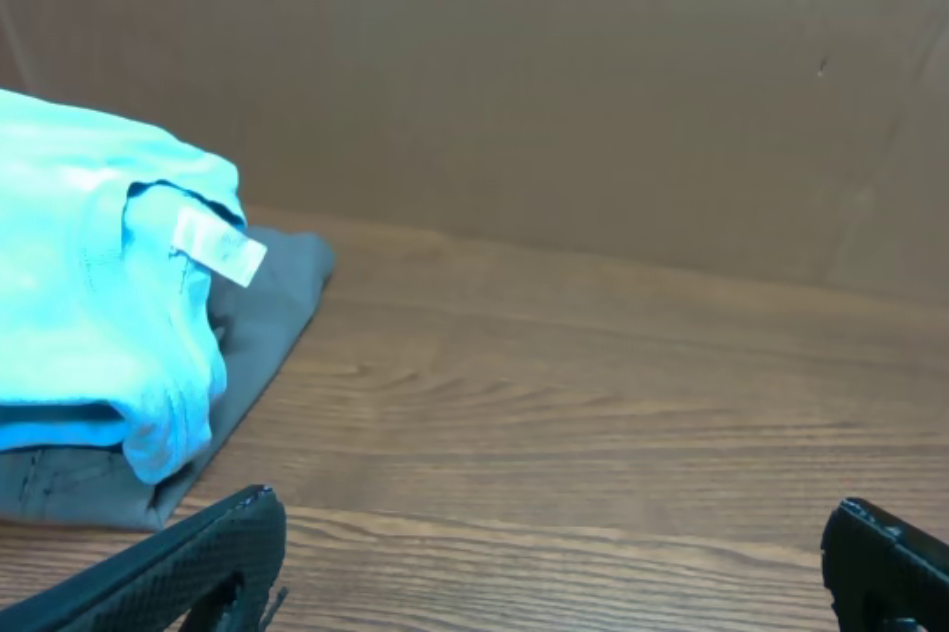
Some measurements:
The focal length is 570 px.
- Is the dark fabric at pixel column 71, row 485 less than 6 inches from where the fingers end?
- No
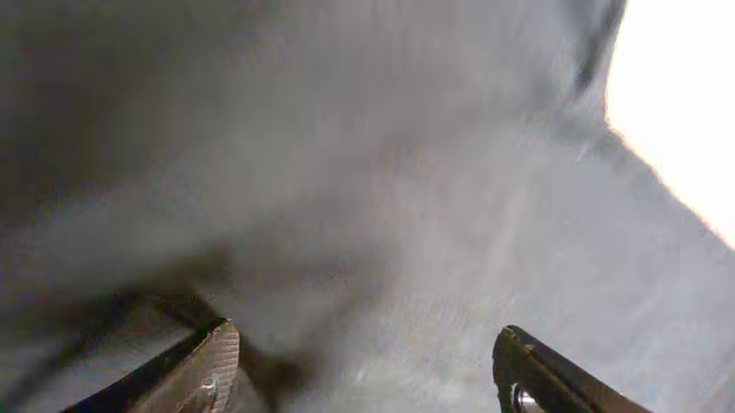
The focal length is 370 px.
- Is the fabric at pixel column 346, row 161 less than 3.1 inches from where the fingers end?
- Yes
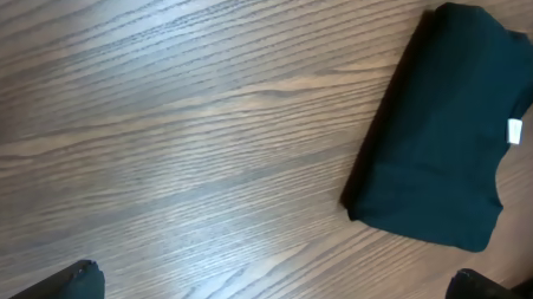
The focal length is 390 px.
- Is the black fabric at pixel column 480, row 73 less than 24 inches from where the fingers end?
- Yes
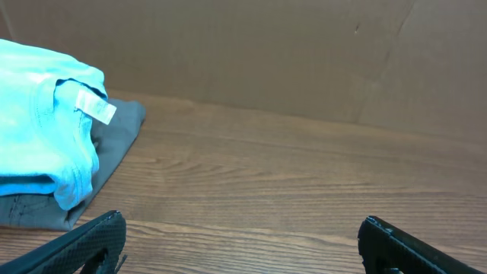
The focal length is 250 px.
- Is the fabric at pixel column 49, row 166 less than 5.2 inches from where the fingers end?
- No
